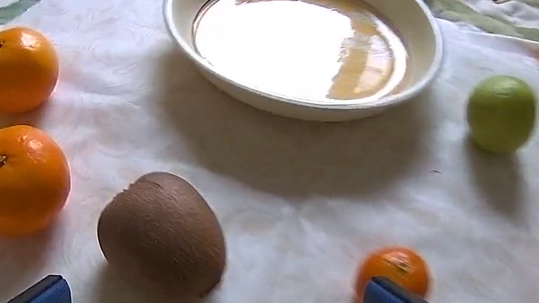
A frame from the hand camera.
The kiwi seen at (158, 232) — how wide is it in reality, in centimetres? Answer in a sentence. A gripper closing on the kiwi seen at (158, 232) needs an opening of about 5.7cm.
What is the Euclidean distance between the kiwi seen at (158, 232) and the bowl seen at (293, 77), in centimetres? Answer in a sentence. The bowl seen at (293, 77) lies at a distance from the kiwi seen at (158, 232) of about 15.2cm.
What distance is the small orange seen at (15, 181) from the camera at, in centimetres? Answer in a sentence. The distance between the camera and the small orange seen at (15, 181) comes out to 20.1cm.
